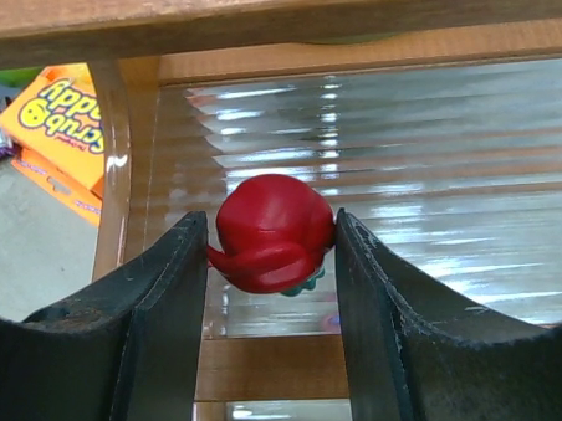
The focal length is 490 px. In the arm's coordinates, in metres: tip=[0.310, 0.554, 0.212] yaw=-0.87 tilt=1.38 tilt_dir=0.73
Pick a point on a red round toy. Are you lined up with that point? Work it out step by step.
Red round toy: pixel (275, 225)
Going straight down, the gripper lands at: (271, 222)
Error right in the picture ≈ 0.003 m
Error up in the picture ≈ -0.008 m
Picture right, in the arm's axes = (cos(yaw), sin(yaw)) = (cos(-0.87), sin(-0.87)) = (0.645, -0.764)
Picture up, in the arm's axes = (-sin(yaw), cos(yaw)) = (0.764, 0.645)
Move = error right × picture right + error up × picture up = 0.003 × (0.645, -0.764) + (-0.008) × (0.764, 0.645) = (-0.004, -0.007) m
New position = tip + move = (0.310, 0.554) + (-0.004, -0.007) = (0.306, 0.547) m
Length of the move = √((-0.004)² + (-0.007)²) = 0.008 m
Lined up (within 0.02 m)? 0.008 < 0.02, so yes
